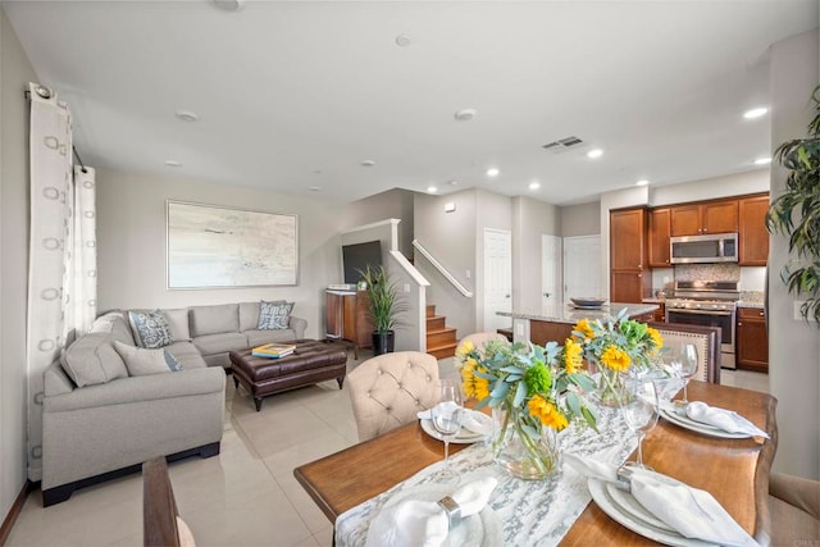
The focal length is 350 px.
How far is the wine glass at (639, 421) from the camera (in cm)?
102.0
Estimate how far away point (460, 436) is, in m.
1.206
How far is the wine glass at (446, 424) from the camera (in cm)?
101.7
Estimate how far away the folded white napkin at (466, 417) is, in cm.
129.4
